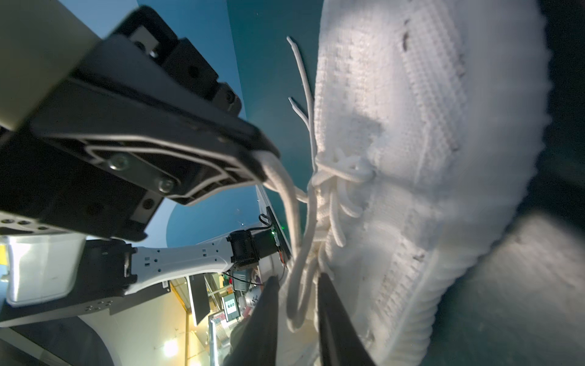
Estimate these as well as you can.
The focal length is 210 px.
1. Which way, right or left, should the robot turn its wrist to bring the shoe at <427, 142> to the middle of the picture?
right
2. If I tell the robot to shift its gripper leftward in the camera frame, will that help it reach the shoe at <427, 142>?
no
